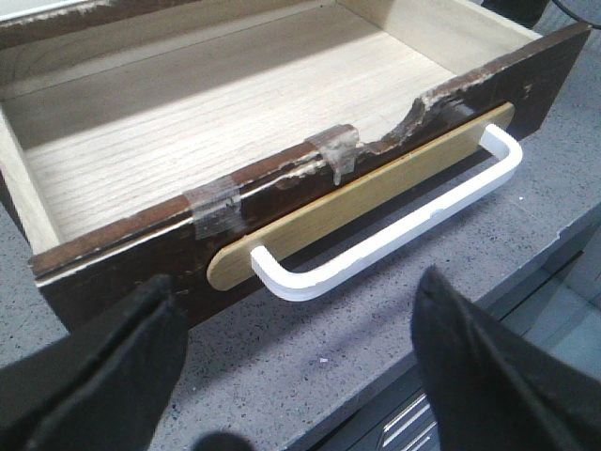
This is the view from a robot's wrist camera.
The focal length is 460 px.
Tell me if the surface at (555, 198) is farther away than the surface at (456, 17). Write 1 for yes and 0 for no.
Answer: 1
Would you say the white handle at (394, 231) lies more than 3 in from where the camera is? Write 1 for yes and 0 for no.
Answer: 1
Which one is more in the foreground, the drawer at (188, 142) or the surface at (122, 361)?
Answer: The surface at (122, 361)
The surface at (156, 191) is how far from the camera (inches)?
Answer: 10.7 in
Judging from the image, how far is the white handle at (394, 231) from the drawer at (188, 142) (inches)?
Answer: 6.2 in
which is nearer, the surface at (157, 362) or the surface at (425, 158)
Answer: The surface at (157, 362)
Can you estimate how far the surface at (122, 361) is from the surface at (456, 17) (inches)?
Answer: 13.3 in
